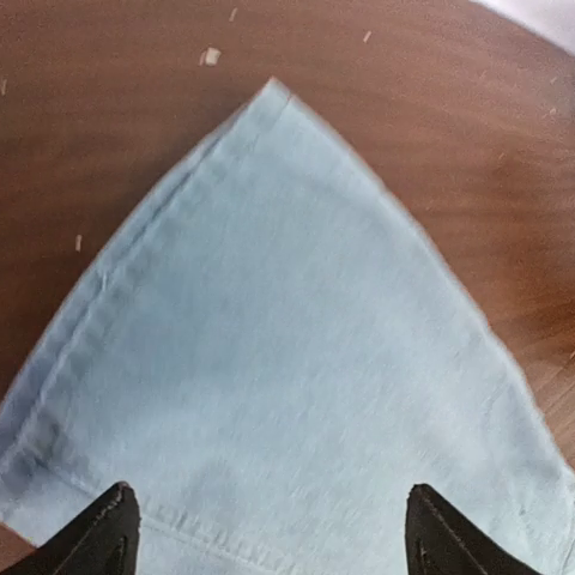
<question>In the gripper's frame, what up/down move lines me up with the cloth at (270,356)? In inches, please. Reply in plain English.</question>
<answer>You'd move 0.9 inches down.</answer>
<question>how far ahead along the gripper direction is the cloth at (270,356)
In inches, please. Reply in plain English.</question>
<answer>Estimated 4.4 inches.</answer>
